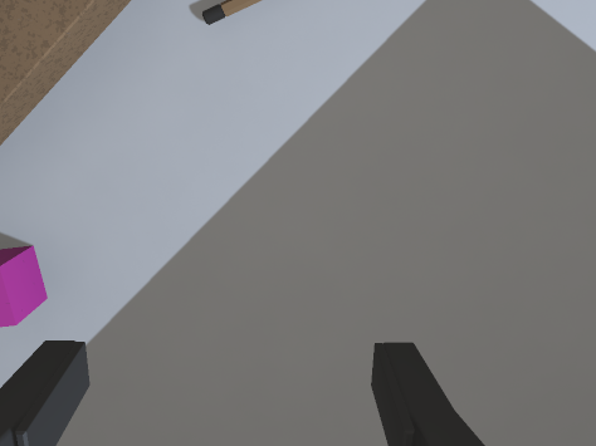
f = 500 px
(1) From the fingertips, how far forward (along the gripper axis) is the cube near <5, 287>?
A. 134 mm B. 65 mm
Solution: A
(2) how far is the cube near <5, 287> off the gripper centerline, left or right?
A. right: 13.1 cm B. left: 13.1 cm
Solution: B
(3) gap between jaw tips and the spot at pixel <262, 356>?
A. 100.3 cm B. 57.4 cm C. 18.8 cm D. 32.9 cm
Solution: C
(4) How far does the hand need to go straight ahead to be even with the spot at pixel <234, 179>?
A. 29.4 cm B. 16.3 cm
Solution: B
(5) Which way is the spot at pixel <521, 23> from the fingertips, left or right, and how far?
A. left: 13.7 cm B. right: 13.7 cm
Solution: B
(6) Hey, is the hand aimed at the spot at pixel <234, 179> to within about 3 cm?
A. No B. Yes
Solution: B
